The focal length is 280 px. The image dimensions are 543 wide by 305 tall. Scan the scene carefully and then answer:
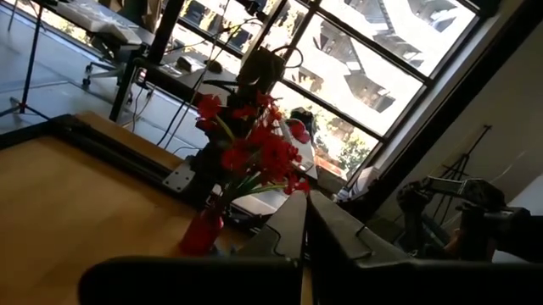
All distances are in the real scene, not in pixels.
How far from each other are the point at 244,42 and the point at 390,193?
9.740 ft

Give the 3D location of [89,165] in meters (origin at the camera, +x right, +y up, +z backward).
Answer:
(-0.413, -0.023, -0.610)

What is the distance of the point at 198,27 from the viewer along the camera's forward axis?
319.9cm

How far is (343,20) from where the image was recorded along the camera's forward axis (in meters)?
3.144

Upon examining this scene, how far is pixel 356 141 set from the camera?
3.783 metres

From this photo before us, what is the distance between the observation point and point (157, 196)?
2.118ft

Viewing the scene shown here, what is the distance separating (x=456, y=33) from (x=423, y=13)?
447 mm

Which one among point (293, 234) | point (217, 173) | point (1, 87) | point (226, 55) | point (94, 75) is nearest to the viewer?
point (293, 234)

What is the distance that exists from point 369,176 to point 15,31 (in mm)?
4122

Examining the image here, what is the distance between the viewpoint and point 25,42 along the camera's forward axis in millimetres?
2608

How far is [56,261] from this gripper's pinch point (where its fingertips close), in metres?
0.481

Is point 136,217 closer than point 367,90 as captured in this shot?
Yes

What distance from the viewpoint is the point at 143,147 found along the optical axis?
0.765 metres

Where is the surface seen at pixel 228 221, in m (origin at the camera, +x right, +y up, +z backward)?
(-0.113, -0.166, -0.687)

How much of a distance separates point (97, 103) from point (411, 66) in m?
3.388

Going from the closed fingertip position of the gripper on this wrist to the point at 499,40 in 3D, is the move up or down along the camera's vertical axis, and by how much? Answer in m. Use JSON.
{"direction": "up", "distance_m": 0.229}

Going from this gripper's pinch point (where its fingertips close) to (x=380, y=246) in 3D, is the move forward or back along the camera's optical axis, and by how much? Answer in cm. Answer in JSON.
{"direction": "back", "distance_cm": 4.6}

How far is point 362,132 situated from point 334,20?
145.9cm

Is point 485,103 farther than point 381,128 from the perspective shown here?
No

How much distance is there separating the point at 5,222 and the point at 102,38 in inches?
65.10

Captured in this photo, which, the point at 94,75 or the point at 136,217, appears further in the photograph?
the point at 94,75

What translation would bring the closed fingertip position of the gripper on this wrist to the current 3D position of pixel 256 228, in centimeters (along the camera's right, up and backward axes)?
(-5.4, -16.7, -59.0)

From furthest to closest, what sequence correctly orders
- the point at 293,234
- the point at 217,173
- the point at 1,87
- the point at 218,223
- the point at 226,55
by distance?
the point at 226,55, the point at 1,87, the point at 217,173, the point at 218,223, the point at 293,234

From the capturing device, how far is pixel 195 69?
3.703 feet

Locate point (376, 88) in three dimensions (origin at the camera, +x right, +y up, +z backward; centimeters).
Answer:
(129.7, 84.8, -347.1)

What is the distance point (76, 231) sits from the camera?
47.0 centimetres

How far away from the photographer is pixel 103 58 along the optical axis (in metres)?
2.874
